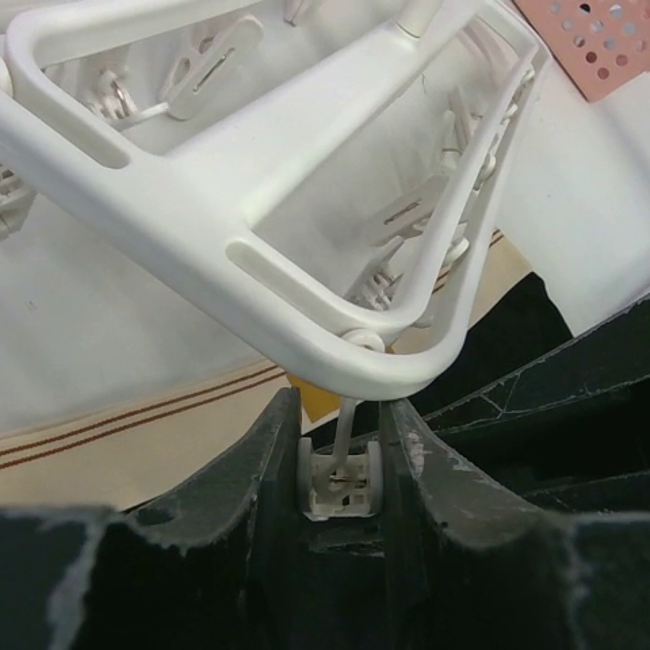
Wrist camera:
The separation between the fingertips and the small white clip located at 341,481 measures 0.020 meters.
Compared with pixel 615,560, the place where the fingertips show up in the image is higher.
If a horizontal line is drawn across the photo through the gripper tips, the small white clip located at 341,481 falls below it.
